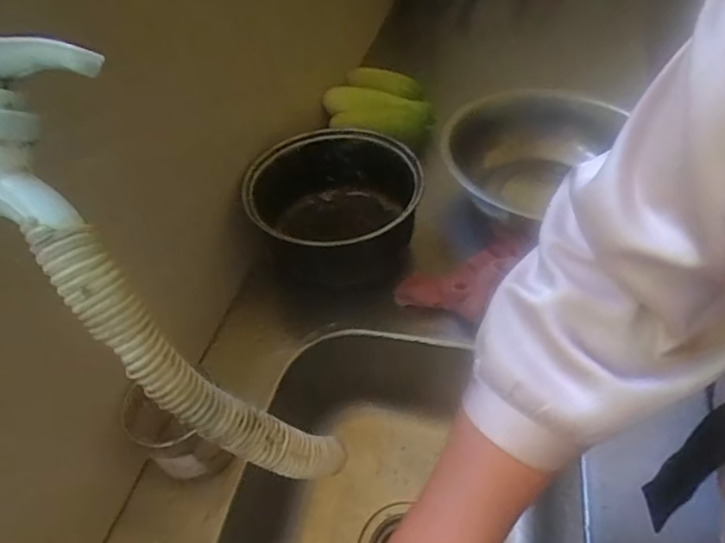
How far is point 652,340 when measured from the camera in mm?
300

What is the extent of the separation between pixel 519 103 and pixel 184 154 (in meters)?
0.665

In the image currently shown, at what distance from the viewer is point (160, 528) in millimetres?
469

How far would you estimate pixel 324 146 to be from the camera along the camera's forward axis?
2.249 feet

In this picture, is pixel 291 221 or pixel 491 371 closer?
pixel 491 371

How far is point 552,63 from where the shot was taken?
1.413 metres

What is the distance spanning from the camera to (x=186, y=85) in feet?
2.750

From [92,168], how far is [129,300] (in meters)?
0.766

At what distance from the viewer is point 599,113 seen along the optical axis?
785mm

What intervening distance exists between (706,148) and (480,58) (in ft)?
3.654

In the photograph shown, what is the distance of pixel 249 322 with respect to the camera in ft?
2.035

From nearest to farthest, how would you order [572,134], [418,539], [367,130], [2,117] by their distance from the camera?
[2,117]
[418,539]
[367,130]
[572,134]

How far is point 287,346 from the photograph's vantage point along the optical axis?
0.601 metres

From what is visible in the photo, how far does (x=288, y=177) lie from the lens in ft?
2.291

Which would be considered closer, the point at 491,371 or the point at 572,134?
the point at 491,371

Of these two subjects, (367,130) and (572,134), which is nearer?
(367,130)

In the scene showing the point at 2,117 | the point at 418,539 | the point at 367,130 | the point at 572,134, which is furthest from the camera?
the point at 572,134

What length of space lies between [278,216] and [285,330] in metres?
0.185

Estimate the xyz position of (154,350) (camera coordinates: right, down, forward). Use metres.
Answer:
(-0.086, 0.032, 0.219)

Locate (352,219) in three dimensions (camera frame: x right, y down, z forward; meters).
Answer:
(-0.014, -0.075, 0.759)

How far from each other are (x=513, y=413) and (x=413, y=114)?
58.7cm

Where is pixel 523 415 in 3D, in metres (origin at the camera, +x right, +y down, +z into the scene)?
(0.088, 0.079, 0.289)

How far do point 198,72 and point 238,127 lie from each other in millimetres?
223
